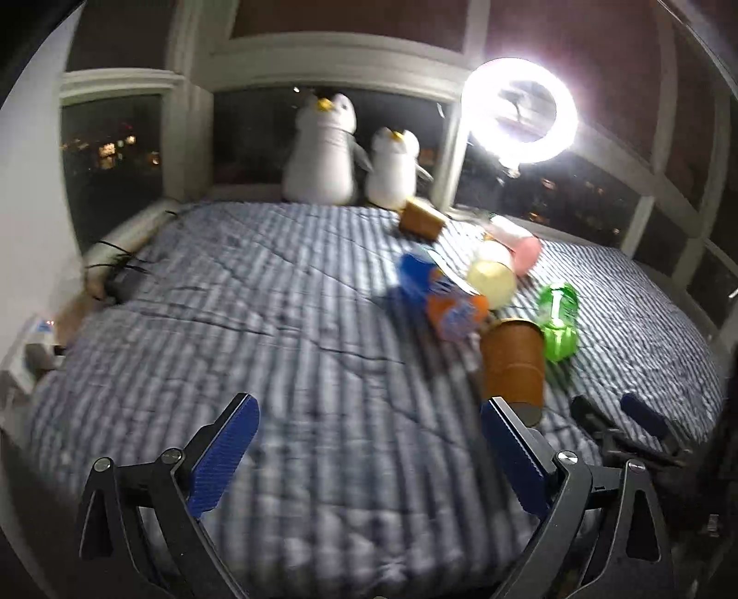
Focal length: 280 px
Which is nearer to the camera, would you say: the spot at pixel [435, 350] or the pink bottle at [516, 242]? The spot at pixel [435, 350].
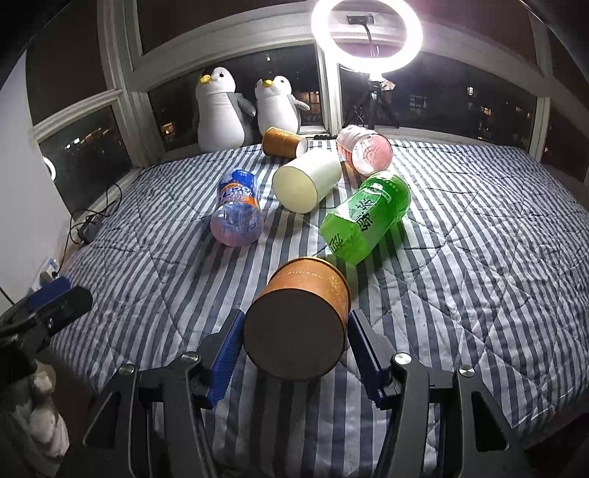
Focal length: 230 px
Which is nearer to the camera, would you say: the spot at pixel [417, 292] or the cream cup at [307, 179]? The spot at pixel [417, 292].
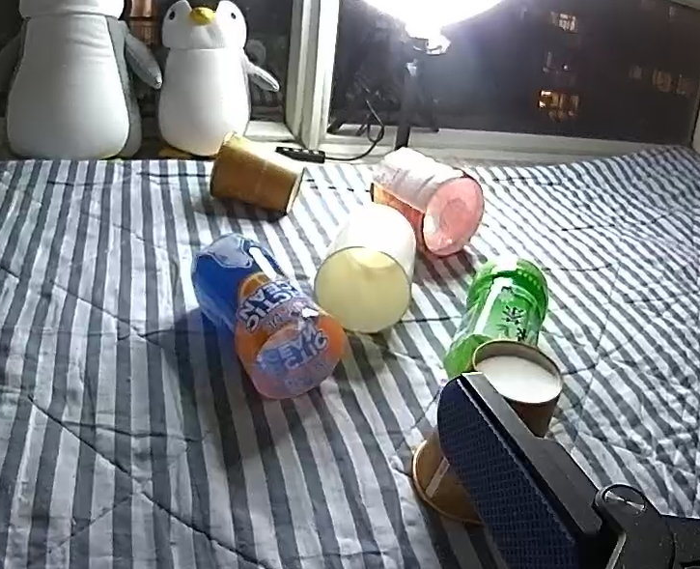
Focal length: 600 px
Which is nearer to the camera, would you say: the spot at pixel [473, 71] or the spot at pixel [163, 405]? The spot at pixel [163, 405].
